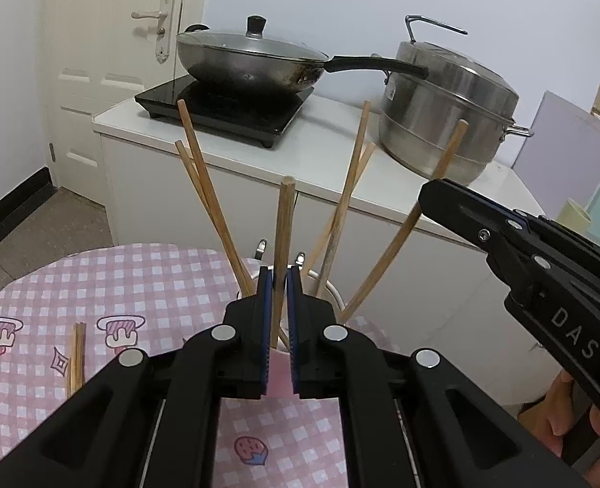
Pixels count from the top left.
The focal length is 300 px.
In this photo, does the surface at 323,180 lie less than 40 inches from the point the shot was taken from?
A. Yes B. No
A
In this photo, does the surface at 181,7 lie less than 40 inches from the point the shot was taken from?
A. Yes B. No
A
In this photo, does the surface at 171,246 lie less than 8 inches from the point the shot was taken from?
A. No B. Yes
A
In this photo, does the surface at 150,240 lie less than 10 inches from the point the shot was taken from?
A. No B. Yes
A
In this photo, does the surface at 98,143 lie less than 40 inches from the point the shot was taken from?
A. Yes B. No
A
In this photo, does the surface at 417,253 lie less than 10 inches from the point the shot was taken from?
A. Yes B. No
B
